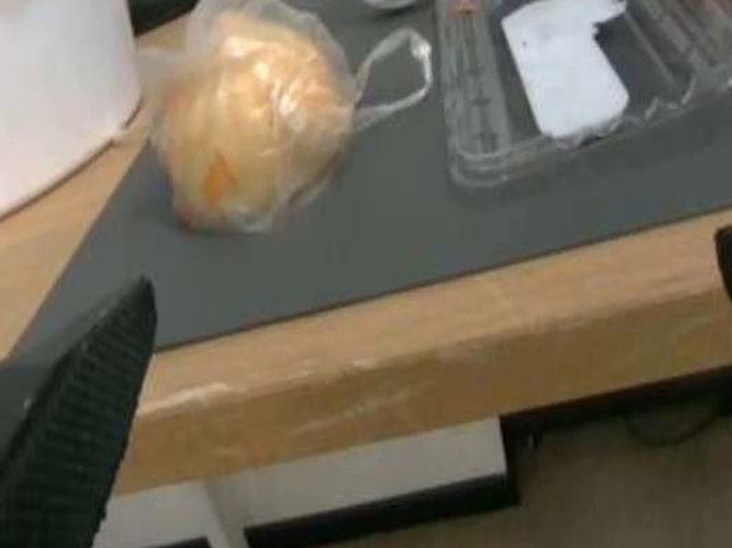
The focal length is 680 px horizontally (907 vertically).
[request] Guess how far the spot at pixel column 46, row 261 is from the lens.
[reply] The camera sees the spot at pixel column 46, row 261 at a depth of 31.7 centimeters.
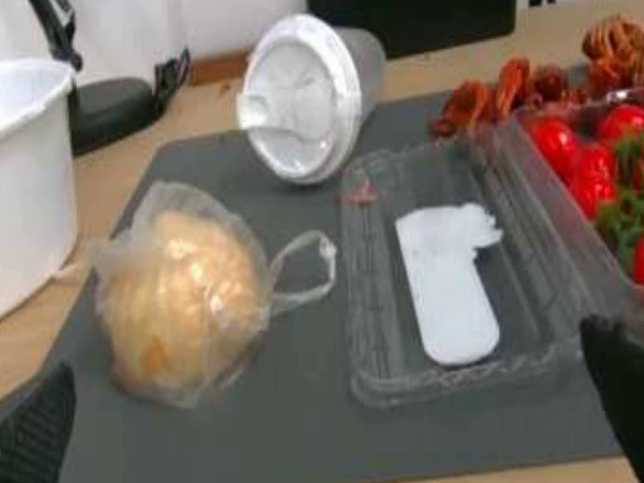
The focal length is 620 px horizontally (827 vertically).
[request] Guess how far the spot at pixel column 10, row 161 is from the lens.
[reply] The camera sees the spot at pixel column 10, row 161 at a depth of 35.8 centimeters.
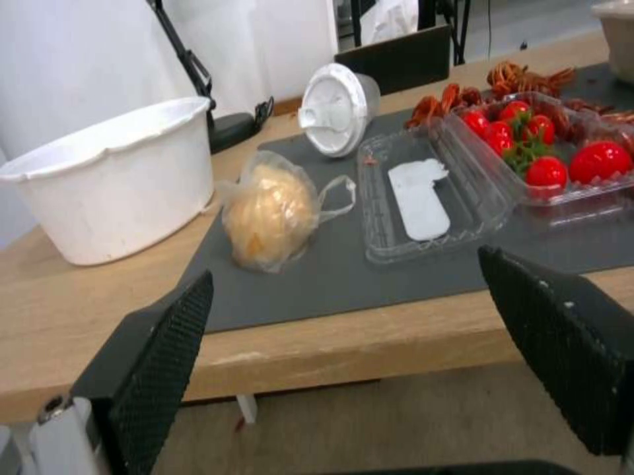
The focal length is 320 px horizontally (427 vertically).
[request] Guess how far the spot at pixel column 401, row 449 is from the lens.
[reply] The camera sees the spot at pixel column 401, row 449 at a depth of 97.3 centimeters.
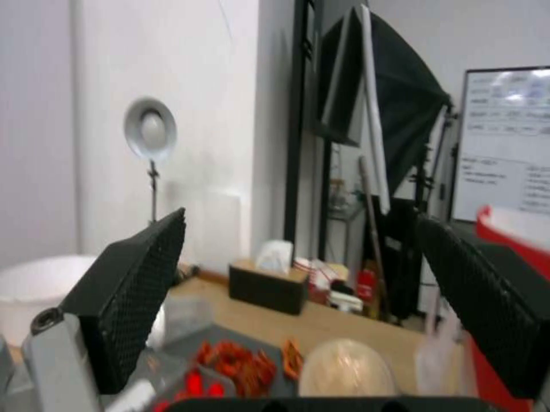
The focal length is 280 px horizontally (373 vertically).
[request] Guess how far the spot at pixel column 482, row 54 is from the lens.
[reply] The camera sees the spot at pixel column 482, row 54 at a depth of 223.2 centimeters.
